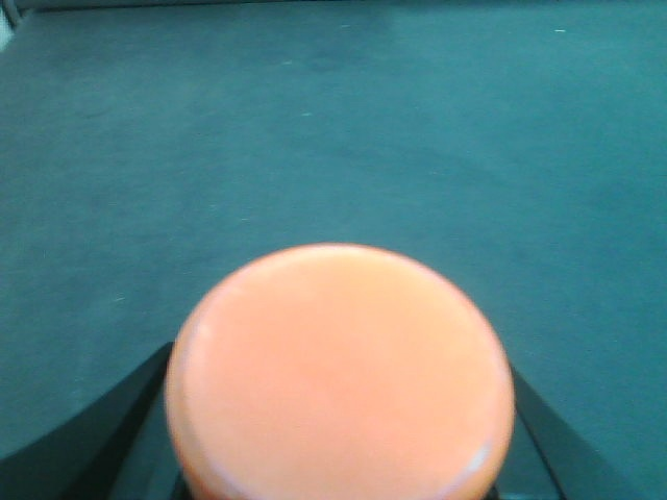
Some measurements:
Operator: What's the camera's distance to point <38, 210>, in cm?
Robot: 53.1
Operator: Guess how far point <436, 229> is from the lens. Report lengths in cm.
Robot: 49.9
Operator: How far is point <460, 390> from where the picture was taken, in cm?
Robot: 8.2
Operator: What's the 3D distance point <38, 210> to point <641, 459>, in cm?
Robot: 56.8
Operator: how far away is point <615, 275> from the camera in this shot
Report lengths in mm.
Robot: 458
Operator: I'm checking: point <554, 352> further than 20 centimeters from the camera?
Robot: yes
